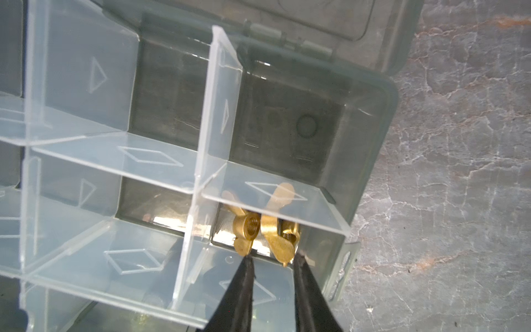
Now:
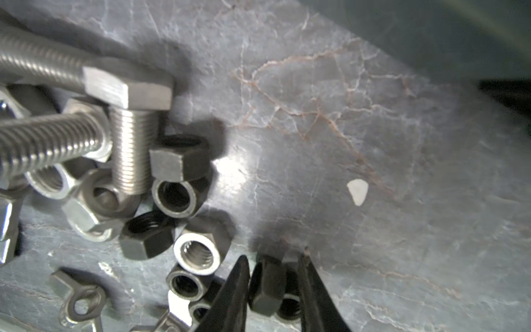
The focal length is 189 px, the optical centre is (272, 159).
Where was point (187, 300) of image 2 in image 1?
out of view
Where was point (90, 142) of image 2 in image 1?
out of view
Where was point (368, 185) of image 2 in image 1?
out of view
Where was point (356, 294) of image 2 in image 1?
out of view
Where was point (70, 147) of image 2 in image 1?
out of view
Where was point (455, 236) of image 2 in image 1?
out of view
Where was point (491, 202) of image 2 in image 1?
out of view
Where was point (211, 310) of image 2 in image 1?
on the gripper
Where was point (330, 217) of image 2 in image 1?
out of view
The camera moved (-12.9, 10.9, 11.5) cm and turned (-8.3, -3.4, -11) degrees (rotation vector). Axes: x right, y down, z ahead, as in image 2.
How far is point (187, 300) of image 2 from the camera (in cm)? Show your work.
In image 1: out of view, so can't triangulate
Depth by eye ~ 10.6 cm
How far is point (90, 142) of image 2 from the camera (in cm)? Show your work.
In image 1: out of view, so can't triangulate
Depth by eye ~ 7.5 cm
